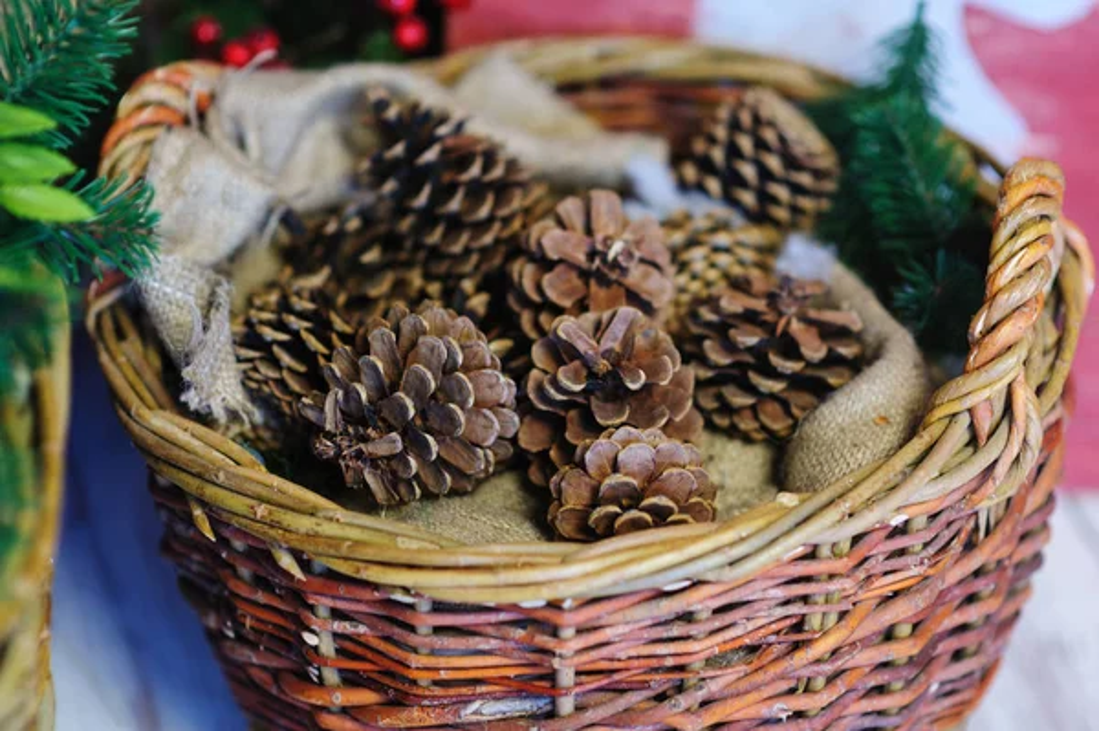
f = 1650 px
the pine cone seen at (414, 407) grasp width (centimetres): 6.6
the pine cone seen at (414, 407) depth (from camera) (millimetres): 529
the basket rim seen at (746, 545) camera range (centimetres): 49.0
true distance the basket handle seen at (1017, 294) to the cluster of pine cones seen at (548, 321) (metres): 0.159
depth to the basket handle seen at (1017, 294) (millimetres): 523
